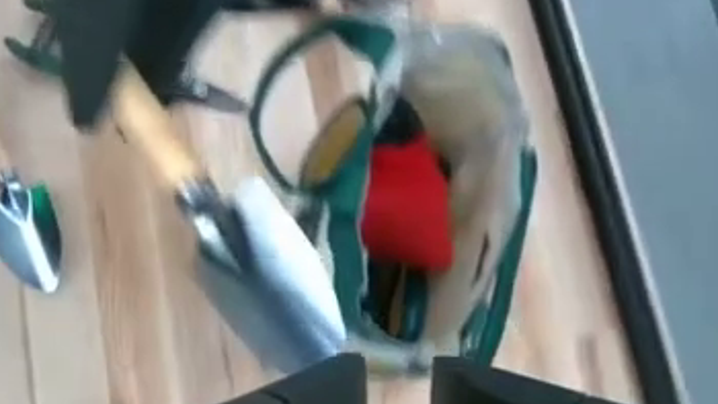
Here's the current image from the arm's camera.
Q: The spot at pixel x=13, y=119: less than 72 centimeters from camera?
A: yes
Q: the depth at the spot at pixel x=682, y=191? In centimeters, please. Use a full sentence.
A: Seen from the camera, the spot at pixel x=682, y=191 lies at a depth of 183.0 centimeters.
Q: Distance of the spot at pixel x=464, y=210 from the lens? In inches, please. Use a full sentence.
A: The spot at pixel x=464, y=210 has a depth from the camera of 17.2 inches.
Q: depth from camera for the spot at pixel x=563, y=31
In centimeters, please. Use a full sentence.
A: The distance between the lens and the spot at pixel x=563, y=31 is 62.3 centimeters.
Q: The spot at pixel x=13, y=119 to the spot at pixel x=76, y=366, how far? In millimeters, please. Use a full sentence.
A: The direct distance between the spot at pixel x=13, y=119 and the spot at pixel x=76, y=366 works out to 174 millimeters.
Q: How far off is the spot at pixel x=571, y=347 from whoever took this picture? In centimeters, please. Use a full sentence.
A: The camera sees the spot at pixel x=571, y=347 at a depth of 52.6 centimeters.
